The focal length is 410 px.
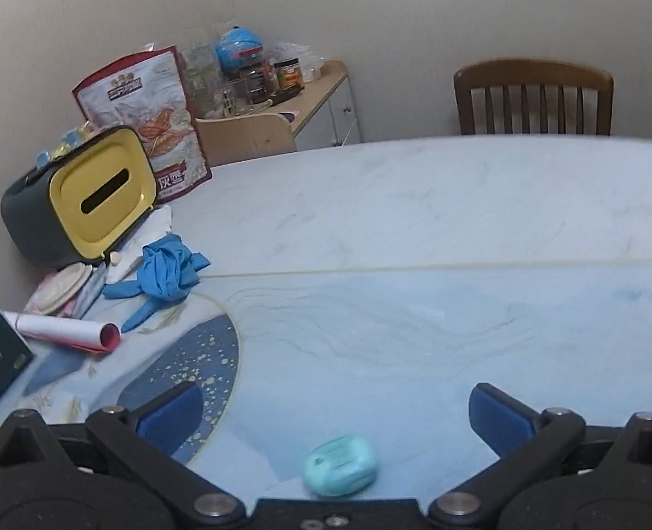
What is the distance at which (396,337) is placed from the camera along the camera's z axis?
28.7 cm

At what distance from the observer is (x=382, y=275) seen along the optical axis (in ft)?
1.139

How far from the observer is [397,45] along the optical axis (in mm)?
1044

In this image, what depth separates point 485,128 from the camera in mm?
1047

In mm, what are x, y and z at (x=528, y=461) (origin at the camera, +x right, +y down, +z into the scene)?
(41, 39, 69)

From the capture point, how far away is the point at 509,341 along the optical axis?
0.259 m

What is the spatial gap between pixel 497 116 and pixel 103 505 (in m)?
1.193

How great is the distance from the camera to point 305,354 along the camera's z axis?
0.963 feet

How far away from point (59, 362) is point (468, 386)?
379 mm

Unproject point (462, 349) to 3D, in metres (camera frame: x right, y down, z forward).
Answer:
(0.092, 0.056, 0.264)

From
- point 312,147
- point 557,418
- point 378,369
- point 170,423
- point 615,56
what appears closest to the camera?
point 557,418

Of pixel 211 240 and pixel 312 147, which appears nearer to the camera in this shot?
pixel 211 240

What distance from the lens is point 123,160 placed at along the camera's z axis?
0.511m

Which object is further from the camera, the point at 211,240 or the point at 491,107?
the point at 491,107

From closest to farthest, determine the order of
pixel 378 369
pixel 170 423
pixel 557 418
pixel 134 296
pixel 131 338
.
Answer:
pixel 557 418 → pixel 170 423 → pixel 378 369 → pixel 131 338 → pixel 134 296

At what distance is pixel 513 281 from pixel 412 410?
0.141m

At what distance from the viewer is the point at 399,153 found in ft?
1.823

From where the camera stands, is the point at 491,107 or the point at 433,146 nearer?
the point at 433,146

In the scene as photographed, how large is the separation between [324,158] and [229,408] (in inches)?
16.60

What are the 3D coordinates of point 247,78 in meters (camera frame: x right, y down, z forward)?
(-0.194, -0.459, 0.929)

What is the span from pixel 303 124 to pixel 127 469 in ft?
2.312

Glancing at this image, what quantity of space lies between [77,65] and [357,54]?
2.528 ft

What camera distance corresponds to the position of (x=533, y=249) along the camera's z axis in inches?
13.00
